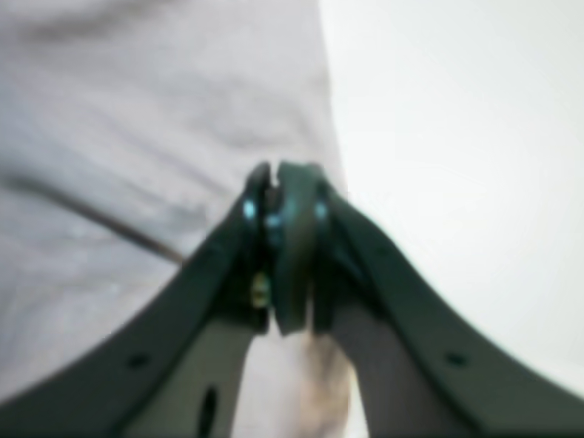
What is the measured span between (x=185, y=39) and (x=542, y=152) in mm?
171

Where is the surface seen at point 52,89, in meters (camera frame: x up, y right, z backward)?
(0.050, -0.093, -0.160)

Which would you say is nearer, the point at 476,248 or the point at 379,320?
the point at 379,320

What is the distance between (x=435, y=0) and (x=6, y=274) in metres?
0.215

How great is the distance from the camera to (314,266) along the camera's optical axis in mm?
99

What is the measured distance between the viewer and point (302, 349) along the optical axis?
16.6cm

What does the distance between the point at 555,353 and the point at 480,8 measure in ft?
0.547

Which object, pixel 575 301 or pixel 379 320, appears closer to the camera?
pixel 379 320

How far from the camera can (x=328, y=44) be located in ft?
0.587

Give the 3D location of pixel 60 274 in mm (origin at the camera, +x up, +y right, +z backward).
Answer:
(-21, -88, -156)

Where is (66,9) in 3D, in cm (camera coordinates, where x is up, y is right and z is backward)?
(8.3, -9.0, -16.4)

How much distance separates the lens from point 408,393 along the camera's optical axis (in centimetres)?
6.3

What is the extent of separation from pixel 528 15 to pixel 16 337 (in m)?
0.264

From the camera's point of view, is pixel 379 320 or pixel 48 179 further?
pixel 48 179

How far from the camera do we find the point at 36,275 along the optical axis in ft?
0.508

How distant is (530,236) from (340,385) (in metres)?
0.112

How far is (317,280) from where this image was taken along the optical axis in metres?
0.100

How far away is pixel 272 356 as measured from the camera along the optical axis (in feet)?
0.540

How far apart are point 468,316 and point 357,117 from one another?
0.334 ft

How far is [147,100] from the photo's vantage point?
16.6cm

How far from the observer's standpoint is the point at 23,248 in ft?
0.507
